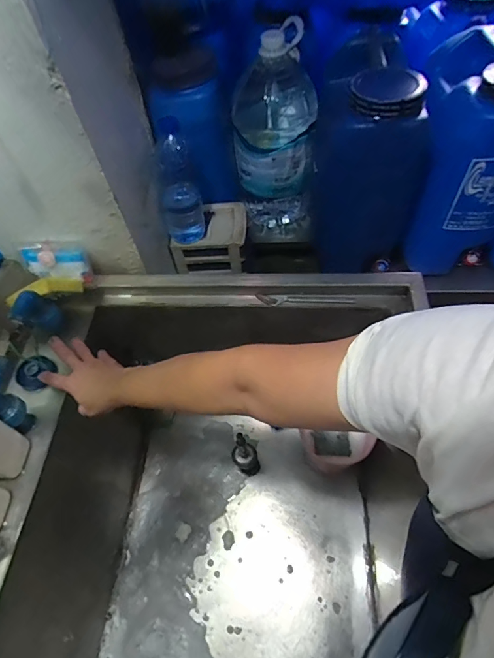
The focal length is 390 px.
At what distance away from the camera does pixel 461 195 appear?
74.3cm

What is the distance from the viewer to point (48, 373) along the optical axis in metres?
0.61

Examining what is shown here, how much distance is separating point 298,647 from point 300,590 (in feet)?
0.29

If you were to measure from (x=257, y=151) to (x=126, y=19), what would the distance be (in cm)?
33.4

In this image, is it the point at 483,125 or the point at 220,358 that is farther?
the point at 483,125

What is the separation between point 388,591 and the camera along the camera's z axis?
748 millimetres

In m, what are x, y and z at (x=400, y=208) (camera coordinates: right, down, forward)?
(0.341, -0.269, 0.874)

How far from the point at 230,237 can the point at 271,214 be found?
23.7 centimetres

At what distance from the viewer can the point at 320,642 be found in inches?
28.22

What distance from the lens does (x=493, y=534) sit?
0.24 m

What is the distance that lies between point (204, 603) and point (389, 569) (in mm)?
365

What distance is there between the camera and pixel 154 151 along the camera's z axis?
2.354ft

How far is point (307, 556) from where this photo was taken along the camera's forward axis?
2.592 ft

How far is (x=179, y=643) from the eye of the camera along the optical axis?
0.72 m

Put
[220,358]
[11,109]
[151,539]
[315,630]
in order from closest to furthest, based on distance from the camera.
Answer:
1. [220,358]
2. [11,109]
3. [315,630]
4. [151,539]

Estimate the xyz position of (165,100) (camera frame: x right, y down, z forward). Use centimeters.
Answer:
(-16.1, -45.1, 77.5)

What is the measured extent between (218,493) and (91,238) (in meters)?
0.58

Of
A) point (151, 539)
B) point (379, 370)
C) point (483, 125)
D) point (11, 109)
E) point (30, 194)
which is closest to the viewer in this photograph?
point (379, 370)

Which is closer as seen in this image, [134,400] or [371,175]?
[134,400]

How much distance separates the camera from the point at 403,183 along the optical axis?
2.625 feet

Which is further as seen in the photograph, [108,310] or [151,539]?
[151,539]

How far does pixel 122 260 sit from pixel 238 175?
422 mm

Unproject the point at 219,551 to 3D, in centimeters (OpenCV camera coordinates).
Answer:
(-5.7, 45.5, 80.2)
